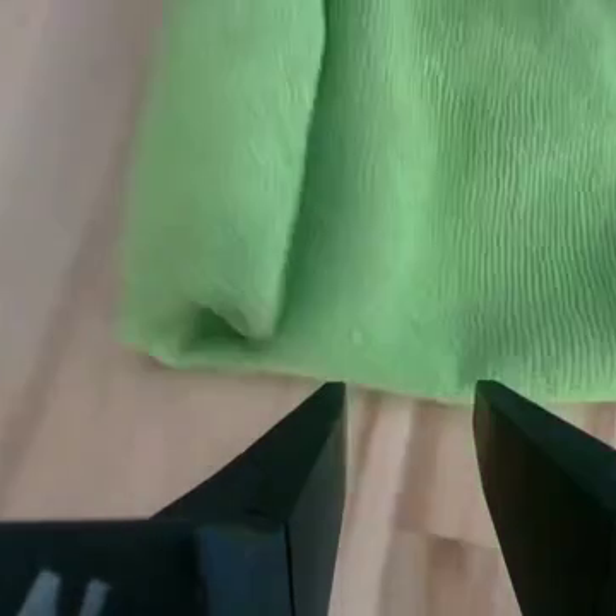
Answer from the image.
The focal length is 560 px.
**Question:** From the fingertips, how far forward (along the gripper axis) is the lime green towel at <397, 236>?
Options: 4.2 cm | 8.5 cm | 12.1 cm | 6.0 cm
**Answer:** 6.0 cm

**Question:** up or down in the picture so the gripper points at the lime green towel at <397, 236>
Options: up | down
**Answer:** up

